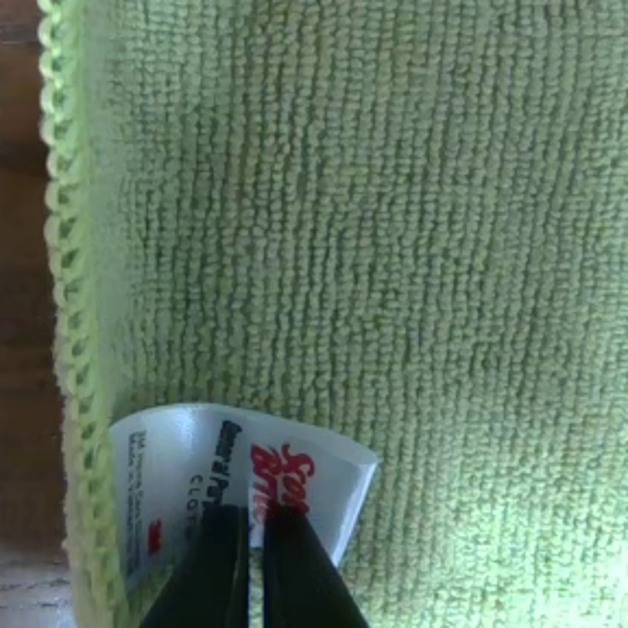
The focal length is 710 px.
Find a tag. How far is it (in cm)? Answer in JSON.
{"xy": [206, 454], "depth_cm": 8.9}
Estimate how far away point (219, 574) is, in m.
0.072
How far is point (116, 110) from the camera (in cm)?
8.1
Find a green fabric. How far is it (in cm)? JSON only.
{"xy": [432, 201], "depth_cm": 8.7}
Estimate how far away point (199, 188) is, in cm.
8.5
